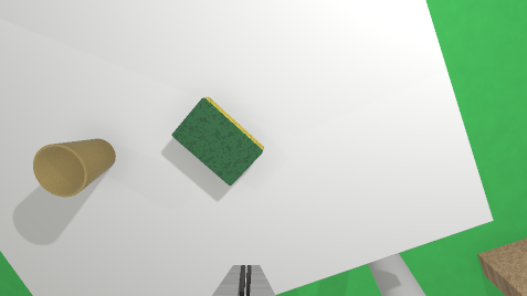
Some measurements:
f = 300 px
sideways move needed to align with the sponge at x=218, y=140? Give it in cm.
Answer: Left 5.1 centimeters.
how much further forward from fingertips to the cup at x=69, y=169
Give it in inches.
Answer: 9.5 inches.
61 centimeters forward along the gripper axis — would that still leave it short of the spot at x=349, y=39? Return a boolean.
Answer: False
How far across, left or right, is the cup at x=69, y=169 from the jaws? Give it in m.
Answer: Left 0.255 meters.
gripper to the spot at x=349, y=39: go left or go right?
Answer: Right.
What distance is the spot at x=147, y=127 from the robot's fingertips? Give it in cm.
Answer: 32.9 centimeters.
